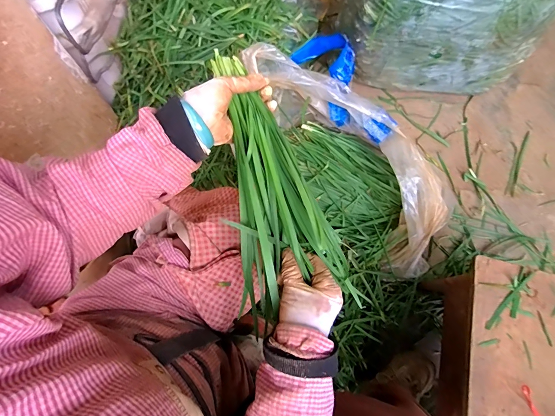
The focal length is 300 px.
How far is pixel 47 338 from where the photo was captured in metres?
0.229

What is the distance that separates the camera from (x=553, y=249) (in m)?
0.792

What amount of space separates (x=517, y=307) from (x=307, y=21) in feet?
2.707

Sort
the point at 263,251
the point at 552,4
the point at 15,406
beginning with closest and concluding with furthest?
the point at 15,406, the point at 263,251, the point at 552,4

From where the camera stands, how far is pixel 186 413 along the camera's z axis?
25.9 cm

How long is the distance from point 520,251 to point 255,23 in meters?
0.914

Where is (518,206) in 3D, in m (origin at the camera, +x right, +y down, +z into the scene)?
(0.667, -0.005, 0.828)

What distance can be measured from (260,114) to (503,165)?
2.792ft

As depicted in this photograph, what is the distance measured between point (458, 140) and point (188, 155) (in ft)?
2.890

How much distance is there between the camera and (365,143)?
0.895 metres

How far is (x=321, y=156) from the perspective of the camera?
2.725 feet

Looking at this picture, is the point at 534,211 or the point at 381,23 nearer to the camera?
the point at 381,23

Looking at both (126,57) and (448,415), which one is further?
(126,57)

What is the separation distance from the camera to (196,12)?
73.1 centimetres

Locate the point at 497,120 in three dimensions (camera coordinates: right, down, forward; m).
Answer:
(0.677, -0.270, 0.920)

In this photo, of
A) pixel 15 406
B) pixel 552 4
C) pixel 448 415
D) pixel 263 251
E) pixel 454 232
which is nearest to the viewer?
pixel 15 406

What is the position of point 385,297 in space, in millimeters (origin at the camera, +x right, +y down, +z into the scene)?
(273, 227, 758)

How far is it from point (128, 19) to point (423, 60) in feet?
2.463

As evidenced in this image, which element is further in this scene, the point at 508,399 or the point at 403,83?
the point at 403,83

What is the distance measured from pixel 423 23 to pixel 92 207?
0.752 metres

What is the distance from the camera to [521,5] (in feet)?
1.975

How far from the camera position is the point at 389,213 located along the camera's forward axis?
814 millimetres

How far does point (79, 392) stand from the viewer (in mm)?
209
